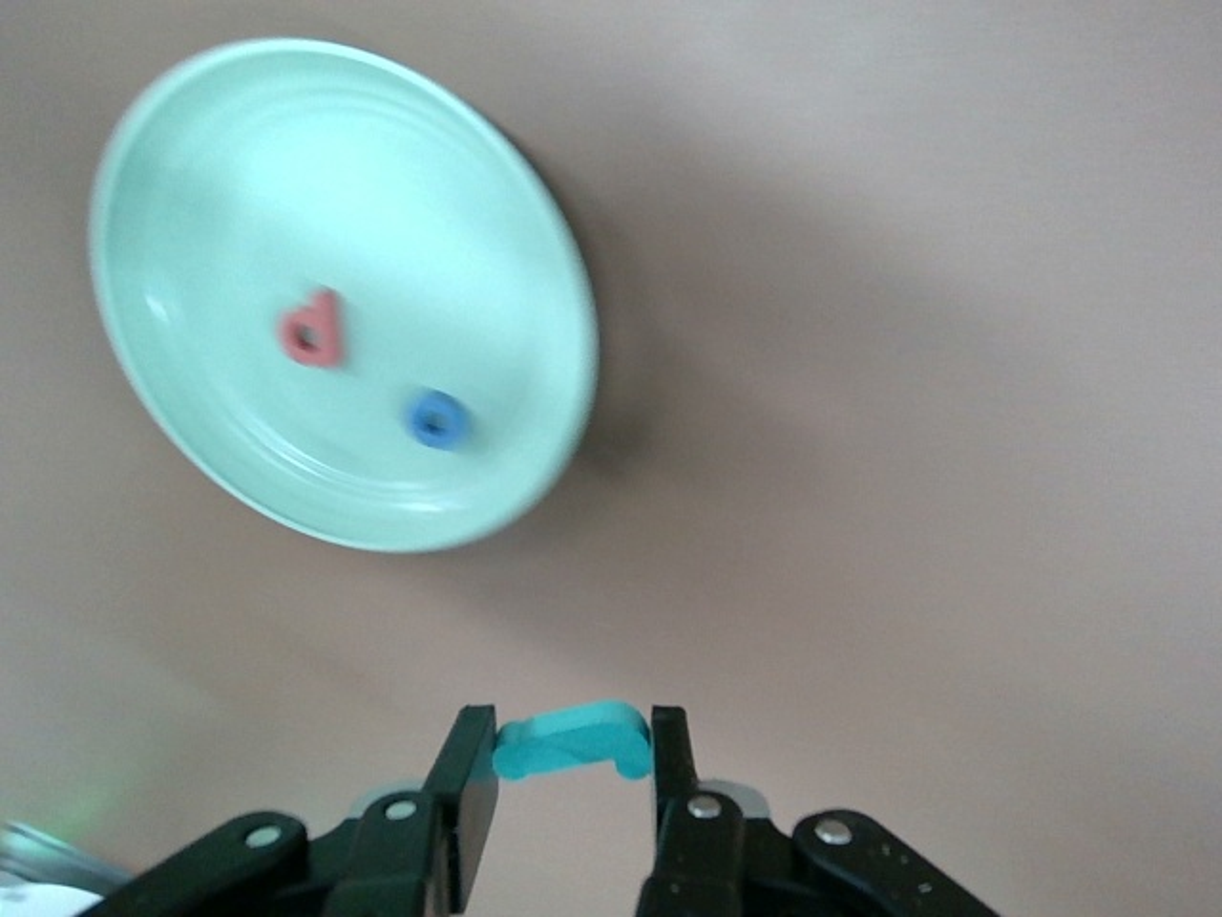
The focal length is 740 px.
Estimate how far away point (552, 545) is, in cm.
34.7
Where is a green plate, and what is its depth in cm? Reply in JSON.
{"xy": [281, 176], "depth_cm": 28.5}
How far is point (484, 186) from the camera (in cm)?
27.5
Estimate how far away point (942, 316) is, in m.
0.276
